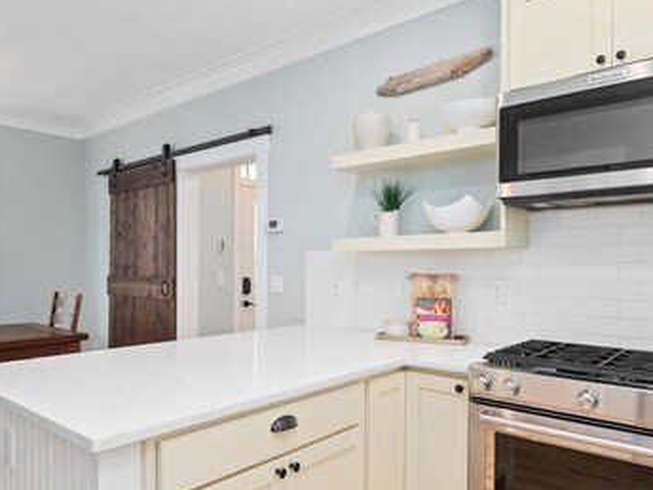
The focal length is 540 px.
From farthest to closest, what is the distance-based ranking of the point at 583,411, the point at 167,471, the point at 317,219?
the point at 317,219, the point at 583,411, the point at 167,471

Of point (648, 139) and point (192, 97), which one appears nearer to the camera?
point (648, 139)

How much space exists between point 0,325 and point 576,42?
4297 mm

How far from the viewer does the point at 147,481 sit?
1.18 meters

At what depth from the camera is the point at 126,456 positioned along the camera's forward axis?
45.0 inches

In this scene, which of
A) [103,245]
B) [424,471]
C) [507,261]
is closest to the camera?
[424,471]

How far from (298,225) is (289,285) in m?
0.39

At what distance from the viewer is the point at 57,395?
1346mm

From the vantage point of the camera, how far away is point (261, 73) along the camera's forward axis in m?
3.61

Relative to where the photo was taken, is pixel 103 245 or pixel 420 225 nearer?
pixel 420 225

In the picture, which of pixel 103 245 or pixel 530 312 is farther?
pixel 103 245

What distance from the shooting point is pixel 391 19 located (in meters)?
2.95

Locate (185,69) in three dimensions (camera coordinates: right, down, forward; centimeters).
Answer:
(-101, -123, 382)

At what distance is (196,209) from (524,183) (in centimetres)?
281

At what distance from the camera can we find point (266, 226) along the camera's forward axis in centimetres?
350

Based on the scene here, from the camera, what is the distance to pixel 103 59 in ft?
11.9

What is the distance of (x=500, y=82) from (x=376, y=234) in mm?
963

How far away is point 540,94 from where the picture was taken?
2050 mm

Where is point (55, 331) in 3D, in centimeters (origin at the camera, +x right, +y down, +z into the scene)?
(-195, 62, 370)

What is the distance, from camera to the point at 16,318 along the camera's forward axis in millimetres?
4727

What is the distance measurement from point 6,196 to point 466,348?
4290 mm

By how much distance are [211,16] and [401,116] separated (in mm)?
1202

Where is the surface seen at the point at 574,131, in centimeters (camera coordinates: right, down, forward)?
(85, -39, 199)
